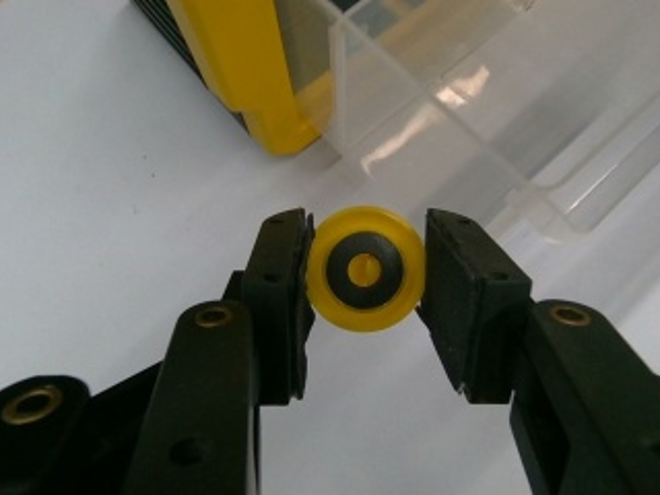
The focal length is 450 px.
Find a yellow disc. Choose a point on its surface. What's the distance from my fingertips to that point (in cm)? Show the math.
Where the fingertips would meet: pixel (376, 255), depth ≈ 11.2 cm
Yellow disc: pixel (380, 273), depth ≈ 9.4 cm
Ahead = object depth - fingertip depth = 9.4 - 11.2 = -1.8 cm
Right of the fingertips ≈ -0.1 cm
Down from the fingertips ≈ 0.3 cm
Distance = √(ahead² + right² + down²) = √((-1.8)² + (-0.1)² + 0.3²) = 1.8 cm
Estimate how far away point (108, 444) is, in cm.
6.1
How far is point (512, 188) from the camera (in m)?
0.10
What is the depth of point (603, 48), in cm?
22.6
